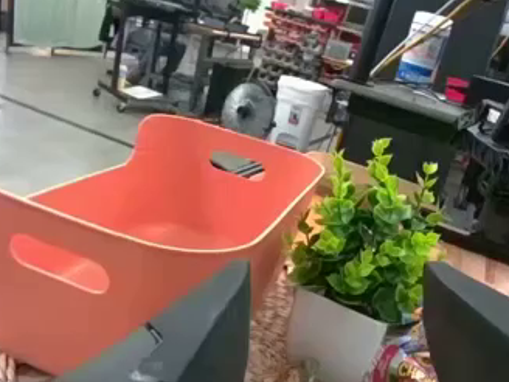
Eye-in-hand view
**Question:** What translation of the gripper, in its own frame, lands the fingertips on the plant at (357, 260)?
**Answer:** Right 0.031 m, then down 0.092 m, then forward 0.187 m.

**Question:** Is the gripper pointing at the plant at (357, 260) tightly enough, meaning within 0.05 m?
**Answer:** No.

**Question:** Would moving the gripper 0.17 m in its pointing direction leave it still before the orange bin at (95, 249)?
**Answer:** No.

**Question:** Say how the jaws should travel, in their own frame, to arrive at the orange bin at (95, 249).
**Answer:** Left 0.109 m, then down 0.057 m, then forward 0.131 m.

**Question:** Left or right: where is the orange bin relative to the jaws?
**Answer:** Left.

